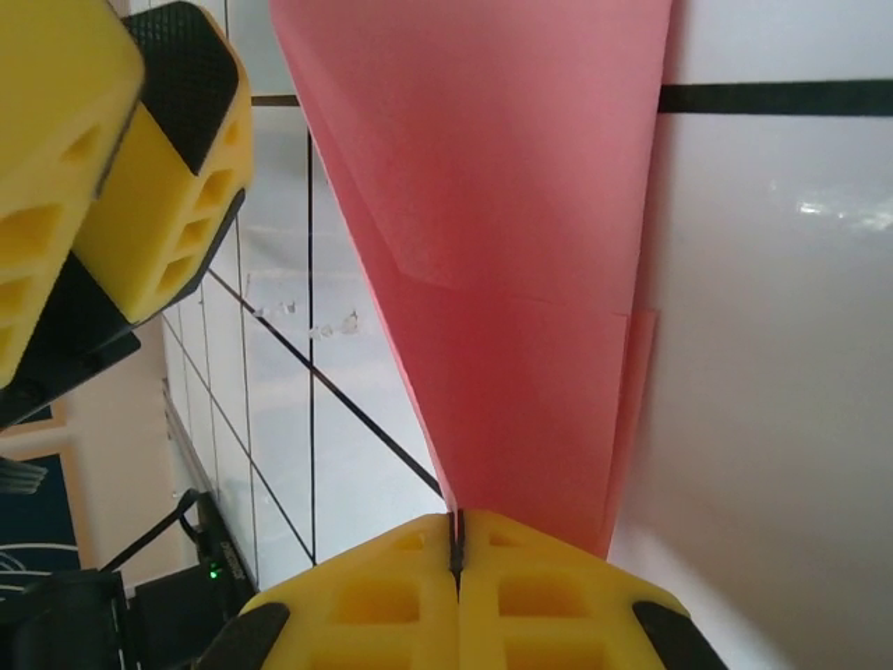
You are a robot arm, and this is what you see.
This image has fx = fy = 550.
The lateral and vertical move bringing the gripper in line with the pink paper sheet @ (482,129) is 0.5 centimeters right and 6.2 centimeters up.
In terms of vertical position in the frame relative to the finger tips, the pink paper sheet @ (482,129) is further up.
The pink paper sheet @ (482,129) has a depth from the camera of 10.6 centimeters.
